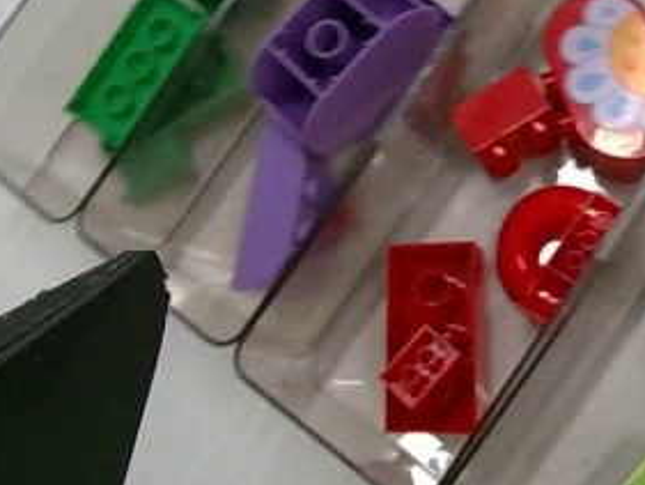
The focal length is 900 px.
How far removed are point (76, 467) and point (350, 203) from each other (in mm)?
187

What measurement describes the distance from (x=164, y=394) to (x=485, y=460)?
0.429 ft

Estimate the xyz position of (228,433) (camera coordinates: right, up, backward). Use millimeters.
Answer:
(-34, -71, -353)

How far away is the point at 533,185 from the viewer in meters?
0.325

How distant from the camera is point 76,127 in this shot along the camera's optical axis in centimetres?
40.6

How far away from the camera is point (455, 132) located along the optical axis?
1.099ft

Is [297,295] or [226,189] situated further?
[226,189]

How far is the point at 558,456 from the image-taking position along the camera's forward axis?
0.307 meters

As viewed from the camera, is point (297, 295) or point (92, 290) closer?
point (92, 290)

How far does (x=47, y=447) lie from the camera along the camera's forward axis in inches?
4.48

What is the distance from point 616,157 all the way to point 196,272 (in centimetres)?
17.4

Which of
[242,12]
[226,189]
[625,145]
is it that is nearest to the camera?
[625,145]

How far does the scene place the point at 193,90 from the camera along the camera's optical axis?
34.2 centimetres

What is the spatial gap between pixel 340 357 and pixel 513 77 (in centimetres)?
12.2

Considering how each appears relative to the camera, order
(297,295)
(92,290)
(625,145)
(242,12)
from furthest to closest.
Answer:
(242,12)
(297,295)
(625,145)
(92,290)

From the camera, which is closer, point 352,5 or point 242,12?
point 352,5

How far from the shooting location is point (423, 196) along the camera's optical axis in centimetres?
34.1

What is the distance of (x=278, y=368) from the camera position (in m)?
0.324

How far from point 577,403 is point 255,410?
121 millimetres

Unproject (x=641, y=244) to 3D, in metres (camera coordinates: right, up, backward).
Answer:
(0.107, -0.001, -0.292)

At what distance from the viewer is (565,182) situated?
31.8cm

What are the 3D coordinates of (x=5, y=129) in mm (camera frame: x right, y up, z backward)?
(-128, 46, -381)

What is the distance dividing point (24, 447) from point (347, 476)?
0.237 meters
